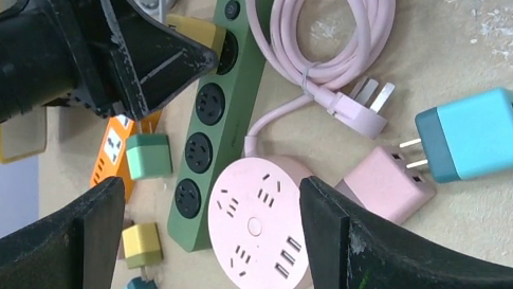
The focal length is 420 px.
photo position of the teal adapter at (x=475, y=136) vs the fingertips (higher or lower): higher
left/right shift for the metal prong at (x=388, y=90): 10.9 cm to the right
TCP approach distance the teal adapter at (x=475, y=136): 5.1 cm
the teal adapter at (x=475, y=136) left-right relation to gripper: right
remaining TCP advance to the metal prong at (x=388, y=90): 10.4 cm
